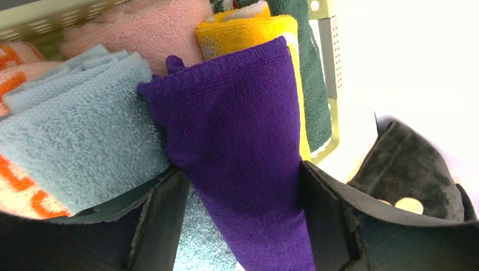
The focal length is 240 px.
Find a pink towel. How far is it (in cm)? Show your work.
Position in the image: (147, 26)
Opposite edges: (64, 37), (196, 37)
Size in pixels = 196 - 64 = 132 px
Real size ≈ 7.7 cm
Distance = focal length * real size / size in pixels = 240 * 7.7 / 132 = 14.0 cm
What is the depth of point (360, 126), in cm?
46.2
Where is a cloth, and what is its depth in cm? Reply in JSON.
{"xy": [240, 28], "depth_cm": 14.6}
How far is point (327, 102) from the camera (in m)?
0.256
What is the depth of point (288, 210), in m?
0.128
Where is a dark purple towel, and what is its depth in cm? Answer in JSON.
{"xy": [225, 107], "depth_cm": 10.2}
